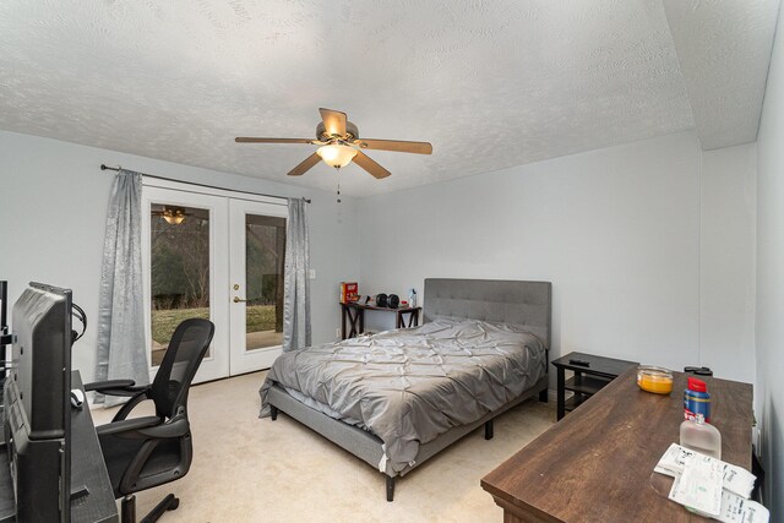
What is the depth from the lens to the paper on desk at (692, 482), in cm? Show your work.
Opposite edges: (710, 457), (692, 512)
Real span across the line of sight ≈ 14.4 cm
Span in pixels = √((710 - 692)² + (512 - 457)²) = 58 px
Focal length ≈ 340 px
Distance = focal length · real span / span in pixels = 340 · 14.4 / 58 = 84.4 cm
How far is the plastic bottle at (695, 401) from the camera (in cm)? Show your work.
Opposite edges: (691, 376), (689, 419)
Real span across the line of sight ≈ 15.4 cm
Span in pixels = √((691 - 689)² + (419 - 376)²) = 43 px
Distance = focal length · real span / span in pixels = 340 · 15.4 / 43 = 121.8 cm
